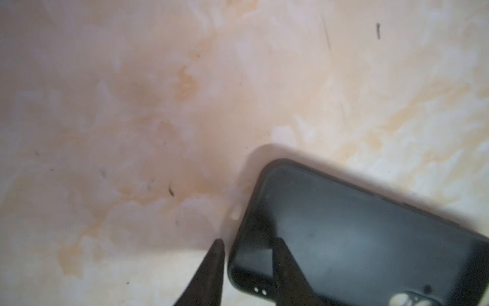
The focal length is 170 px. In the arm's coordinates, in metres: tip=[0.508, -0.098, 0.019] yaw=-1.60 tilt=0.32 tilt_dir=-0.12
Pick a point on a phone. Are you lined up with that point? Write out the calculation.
Phone: at (374, 251)
Going straight down, the gripper lands at: (246, 247)
Offset right in the image ≈ 0.075 m
Offset up in the image ≈ -0.006 m
Image right, in the arm's axes = (cos(yaw), sin(yaw)) = (cos(-1.60), sin(-1.60)) = (-0.029, -1.000)
Image up, in the arm's axes = (-sin(yaw), cos(yaw)) = (1.000, -0.029)
Move = offset right · image right + offset up · image up = 0.075 · (-0.029, -1.000) + (-0.006) · (1.000, -0.029) = (-0.008, -0.075) m
New position = tip + move = (0.508, -0.098) + (-0.008, -0.075) = (0.500, -0.173) m
Distance to move = √((-0.008)² + (-0.075)²) = 0.075 m
Lined up (within 0.02 m)? 0.075 ≥ 0.02, so no
